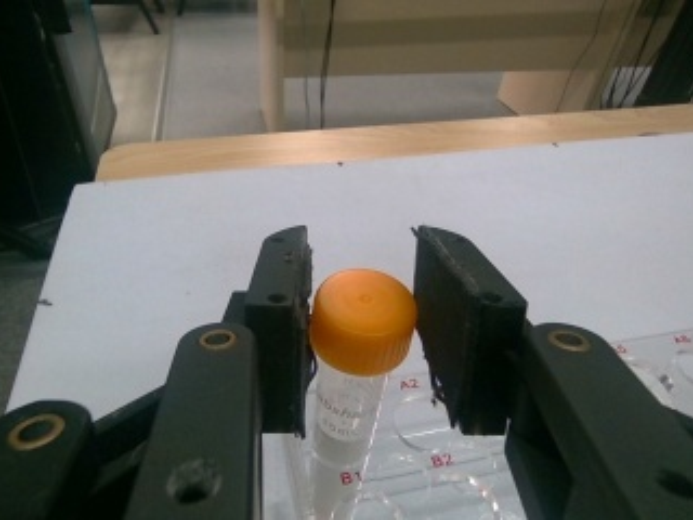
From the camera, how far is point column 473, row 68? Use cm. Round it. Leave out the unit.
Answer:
161
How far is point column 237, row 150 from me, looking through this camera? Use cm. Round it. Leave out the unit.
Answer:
43
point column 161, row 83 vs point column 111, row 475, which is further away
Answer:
point column 161, row 83
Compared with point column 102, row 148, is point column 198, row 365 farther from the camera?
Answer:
Nope
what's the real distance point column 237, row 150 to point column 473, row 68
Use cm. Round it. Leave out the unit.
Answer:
140
